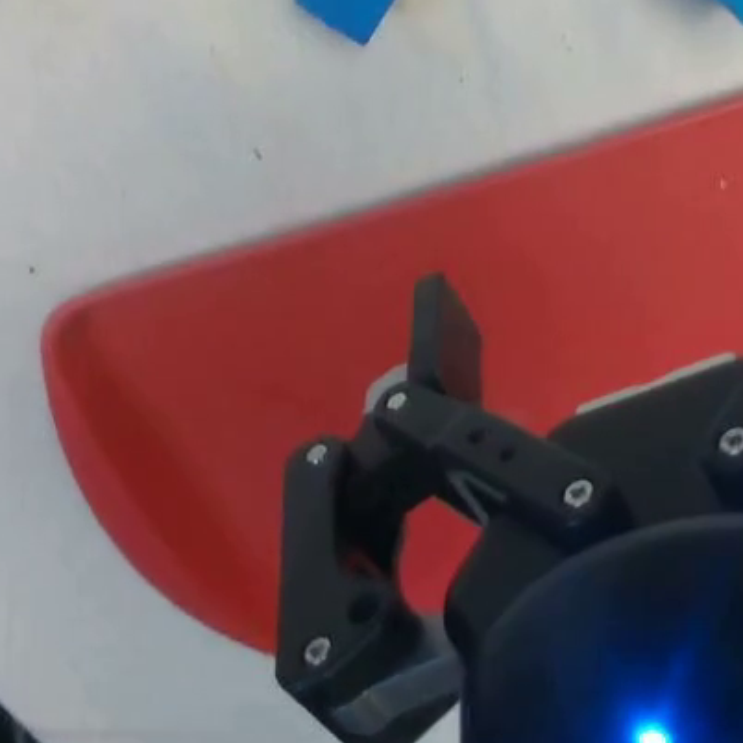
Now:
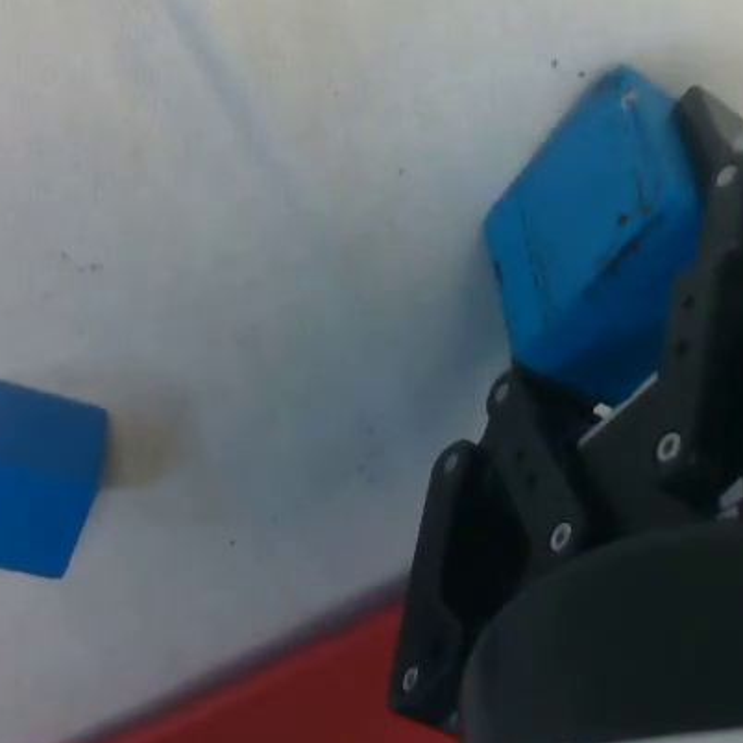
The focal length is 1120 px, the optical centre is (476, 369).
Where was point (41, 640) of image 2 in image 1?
[314, 129]
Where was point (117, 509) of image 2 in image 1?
[392, 30]
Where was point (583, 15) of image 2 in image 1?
out of view
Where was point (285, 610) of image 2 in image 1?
[481, 150]
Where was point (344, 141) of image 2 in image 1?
out of view
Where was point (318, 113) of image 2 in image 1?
out of view
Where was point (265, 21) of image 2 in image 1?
out of view
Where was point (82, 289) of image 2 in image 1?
out of view
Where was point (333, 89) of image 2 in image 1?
out of view
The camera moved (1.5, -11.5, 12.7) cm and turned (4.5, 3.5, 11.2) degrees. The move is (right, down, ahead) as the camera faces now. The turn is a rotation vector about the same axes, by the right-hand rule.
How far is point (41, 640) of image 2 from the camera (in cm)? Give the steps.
In image 1: (314, 129)
Lens distortion: small
Without the rotation = (314, 129) rotated by (-4.5, -3.5, -11.2) degrees = (211, 259)
Parallax in y = 259 - 640 = -381 px
Pixels from centre = 259 - 369 = -110 px
Depth = (focal length * move down - pixels from centre * move ahead) / parallax = (1120 * (-11.5) - (-110) * 12.7) / (-381) = (-12880 - (-1397)) / (-381) = -11483 / (-381) = 30.1 cm
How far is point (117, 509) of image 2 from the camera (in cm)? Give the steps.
In image 1: (392, 30)
Lens distortion: small
Without the rotation = (392, 30) rotated by (-4.5, -3.5, -11.2) degrees = (270, 150)
Parallax in y = 150 - 509 = -359 px
Pixels from centre = 150 - 369 = -219 px
Depth = (focal length * move down - pixels from centre * move ahead) / parallax = (1120 * (-11.5) - (-219) * 12.7) / (-359) = (-12880 - (-2781.3)) / (-359) = -10098.7 / (-359) = 28.1 cm
